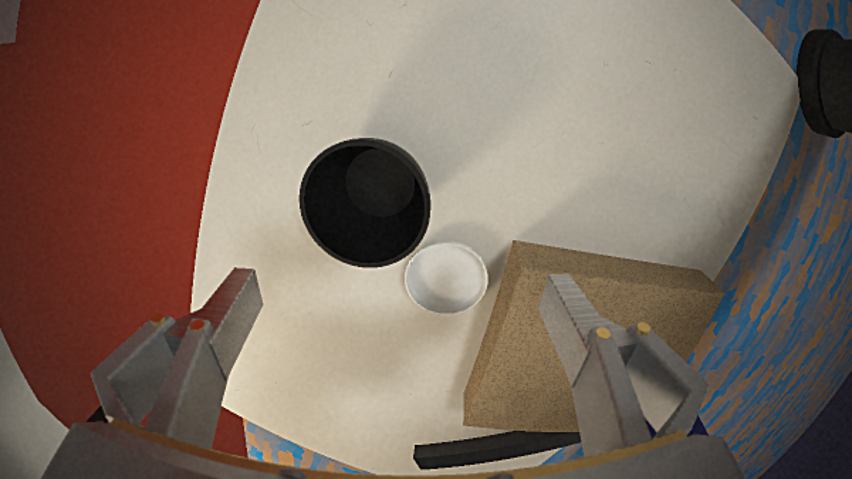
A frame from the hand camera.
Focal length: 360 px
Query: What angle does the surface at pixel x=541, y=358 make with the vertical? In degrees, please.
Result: 90
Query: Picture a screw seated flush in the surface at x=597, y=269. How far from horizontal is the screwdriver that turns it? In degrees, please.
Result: 0
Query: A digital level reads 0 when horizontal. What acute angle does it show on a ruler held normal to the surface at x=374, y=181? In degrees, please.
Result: 90
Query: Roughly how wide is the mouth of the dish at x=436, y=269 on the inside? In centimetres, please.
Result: 5
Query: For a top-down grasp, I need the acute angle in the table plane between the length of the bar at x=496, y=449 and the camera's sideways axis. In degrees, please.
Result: 18
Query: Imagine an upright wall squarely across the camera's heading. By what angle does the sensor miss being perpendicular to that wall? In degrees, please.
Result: 25
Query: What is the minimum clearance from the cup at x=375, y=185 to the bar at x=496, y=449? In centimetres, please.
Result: 22
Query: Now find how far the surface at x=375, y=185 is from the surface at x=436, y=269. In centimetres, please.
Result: 7
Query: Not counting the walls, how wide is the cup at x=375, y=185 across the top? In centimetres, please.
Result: 6
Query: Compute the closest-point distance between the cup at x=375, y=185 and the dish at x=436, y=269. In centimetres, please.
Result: 2
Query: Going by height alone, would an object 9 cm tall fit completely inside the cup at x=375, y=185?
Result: no
